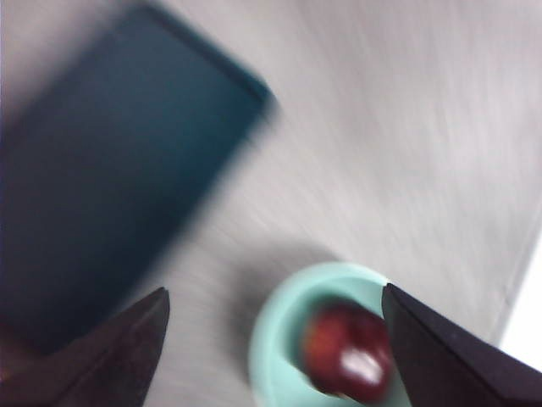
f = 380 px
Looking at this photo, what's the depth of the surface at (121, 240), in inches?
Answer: 11.0 inches
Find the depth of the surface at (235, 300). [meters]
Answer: 0.288 meters
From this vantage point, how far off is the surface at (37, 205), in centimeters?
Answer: 27.4 centimeters
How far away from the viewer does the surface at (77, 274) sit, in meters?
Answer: 0.268 meters
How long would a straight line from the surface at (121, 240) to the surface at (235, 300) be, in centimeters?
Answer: 9.4 centimeters
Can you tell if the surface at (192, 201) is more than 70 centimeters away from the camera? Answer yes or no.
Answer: No
